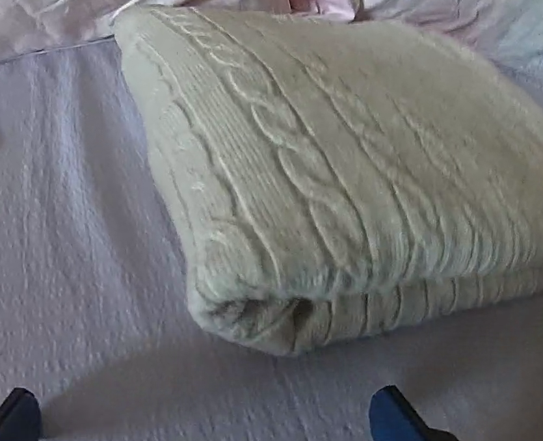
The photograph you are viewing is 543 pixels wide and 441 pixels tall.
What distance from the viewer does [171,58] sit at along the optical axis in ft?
0.463

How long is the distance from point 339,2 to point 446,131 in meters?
0.255

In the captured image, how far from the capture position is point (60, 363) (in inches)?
4.15

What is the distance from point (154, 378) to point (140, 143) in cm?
11.9

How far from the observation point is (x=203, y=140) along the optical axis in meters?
0.114

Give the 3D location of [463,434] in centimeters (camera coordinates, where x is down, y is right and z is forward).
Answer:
(7.1, 7.1, 11.5)

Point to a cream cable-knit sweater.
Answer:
[352, 170]

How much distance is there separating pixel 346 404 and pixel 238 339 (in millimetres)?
44

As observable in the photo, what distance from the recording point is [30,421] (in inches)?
3.31

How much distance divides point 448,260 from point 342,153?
0.045 m

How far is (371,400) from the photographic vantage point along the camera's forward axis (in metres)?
0.119

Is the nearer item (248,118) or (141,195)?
(248,118)

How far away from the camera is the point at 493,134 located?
162 mm

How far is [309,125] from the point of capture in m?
0.119

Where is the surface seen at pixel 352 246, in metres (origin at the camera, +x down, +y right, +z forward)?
(0.006, 0.021, 0.100)

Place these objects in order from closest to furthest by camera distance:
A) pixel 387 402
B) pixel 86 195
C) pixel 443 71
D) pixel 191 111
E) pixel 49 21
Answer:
1. pixel 387 402
2. pixel 191 111
3. pixel 86 195
4. pixel 443 71
5. pixel 49 21

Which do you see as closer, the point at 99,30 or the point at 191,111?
the point at 191,111

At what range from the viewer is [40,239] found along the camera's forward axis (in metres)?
0.136
